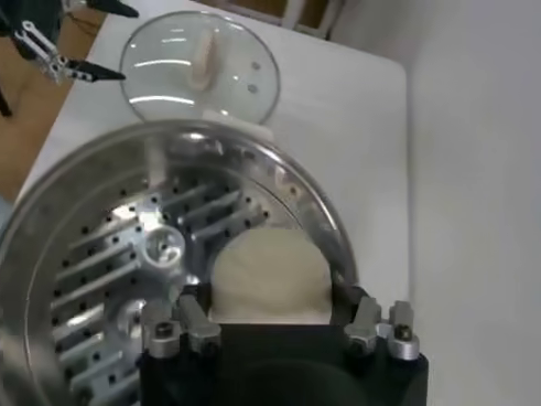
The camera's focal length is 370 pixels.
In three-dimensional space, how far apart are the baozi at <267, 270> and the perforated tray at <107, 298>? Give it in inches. 7.6 inches
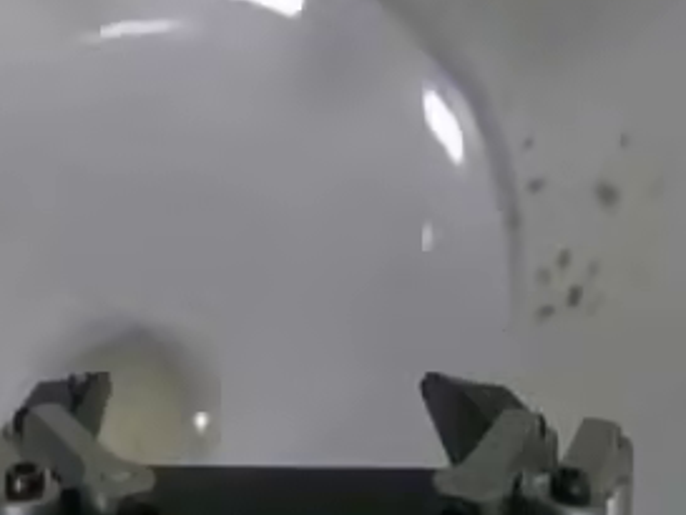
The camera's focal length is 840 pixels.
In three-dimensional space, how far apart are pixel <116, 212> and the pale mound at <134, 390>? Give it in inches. 3.2 inches
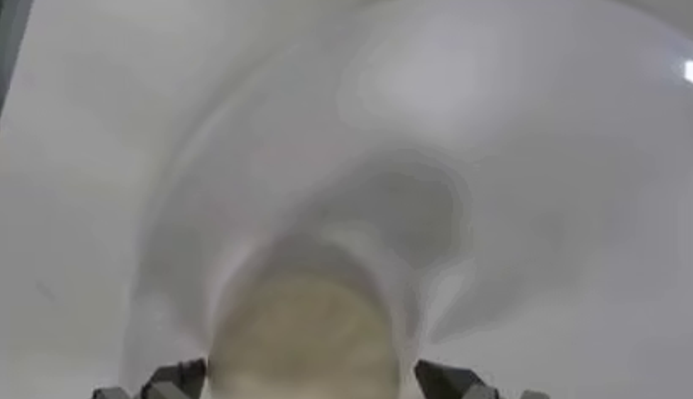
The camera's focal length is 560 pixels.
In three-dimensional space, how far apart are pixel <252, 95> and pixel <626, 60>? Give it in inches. 6.3 inches
